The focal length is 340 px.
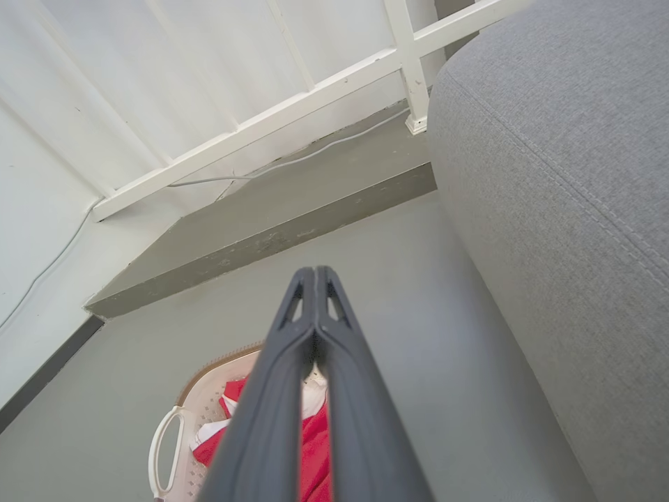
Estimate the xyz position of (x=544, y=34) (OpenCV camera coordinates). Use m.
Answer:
(0.181, -0.187, 0.303)

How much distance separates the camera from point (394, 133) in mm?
809

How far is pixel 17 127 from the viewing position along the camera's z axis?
0.669 meters

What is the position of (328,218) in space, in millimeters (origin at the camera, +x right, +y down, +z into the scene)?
(-12, -71, 748)

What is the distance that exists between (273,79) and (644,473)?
3.118 ft

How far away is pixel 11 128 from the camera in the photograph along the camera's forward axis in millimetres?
661

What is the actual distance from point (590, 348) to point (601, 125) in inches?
5.40

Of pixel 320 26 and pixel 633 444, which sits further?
pixel 320 26

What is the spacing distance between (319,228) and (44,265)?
0.689 metres

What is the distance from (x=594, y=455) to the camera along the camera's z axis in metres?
0.241

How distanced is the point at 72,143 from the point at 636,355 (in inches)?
39.20

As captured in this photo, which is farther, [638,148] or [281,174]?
[281,174]

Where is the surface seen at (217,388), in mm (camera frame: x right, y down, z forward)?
(-169, 200, 480)

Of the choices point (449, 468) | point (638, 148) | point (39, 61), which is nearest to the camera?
point (638, 148)

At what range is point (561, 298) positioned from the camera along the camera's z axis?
22.8cm

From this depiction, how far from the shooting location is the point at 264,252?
2.604 ft

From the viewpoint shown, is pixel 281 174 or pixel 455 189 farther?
pixel 281 174

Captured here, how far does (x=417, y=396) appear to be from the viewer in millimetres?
458

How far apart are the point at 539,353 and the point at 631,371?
0.348ft

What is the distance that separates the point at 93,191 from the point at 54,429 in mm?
568

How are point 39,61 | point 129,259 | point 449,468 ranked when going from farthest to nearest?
1. point 129,259
2. point 39,61
3. point 449,468

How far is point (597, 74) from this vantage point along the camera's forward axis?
0.790ft

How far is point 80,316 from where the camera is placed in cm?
86.3
